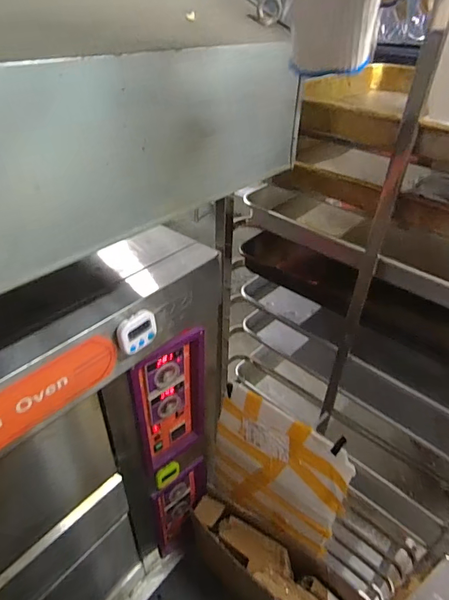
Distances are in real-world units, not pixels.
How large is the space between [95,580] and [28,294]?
1320mm

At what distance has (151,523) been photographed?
1.151m

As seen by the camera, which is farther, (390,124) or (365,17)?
(390,124)

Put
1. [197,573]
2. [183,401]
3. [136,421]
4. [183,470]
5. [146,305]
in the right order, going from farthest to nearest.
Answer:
1. [197,573]
2. [183,470]
3. [183,401]
4. [136,421]
5. [146,305]

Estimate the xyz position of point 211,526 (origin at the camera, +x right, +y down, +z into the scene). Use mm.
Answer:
(-38, 686, 1203)

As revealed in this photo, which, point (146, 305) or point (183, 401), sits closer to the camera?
point (146, 305)

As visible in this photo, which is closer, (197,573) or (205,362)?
(205,362)

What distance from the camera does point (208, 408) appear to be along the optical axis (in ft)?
3.531

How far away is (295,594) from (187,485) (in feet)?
1.349

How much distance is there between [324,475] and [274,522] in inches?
15.02

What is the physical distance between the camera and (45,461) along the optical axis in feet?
3.959

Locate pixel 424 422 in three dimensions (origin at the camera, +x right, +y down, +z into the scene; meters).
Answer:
(0.400, 0.244, 0.794)

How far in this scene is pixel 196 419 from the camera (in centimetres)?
104.9

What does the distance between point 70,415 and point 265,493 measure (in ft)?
2.034

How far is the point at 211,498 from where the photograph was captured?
124.8cm

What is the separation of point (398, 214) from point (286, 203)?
27.2 centimetres

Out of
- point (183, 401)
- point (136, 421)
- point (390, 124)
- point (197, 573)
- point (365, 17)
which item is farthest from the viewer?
point (197, 573)

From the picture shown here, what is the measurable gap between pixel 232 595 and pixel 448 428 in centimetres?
116.3

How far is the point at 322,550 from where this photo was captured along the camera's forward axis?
107.3 centimetres

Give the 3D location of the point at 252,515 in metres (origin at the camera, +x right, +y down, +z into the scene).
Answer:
(0.084, 0.656, 1.209)

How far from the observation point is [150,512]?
113.7 centimetres

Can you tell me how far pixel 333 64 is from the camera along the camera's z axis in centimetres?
32.7

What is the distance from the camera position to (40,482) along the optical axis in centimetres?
121.1
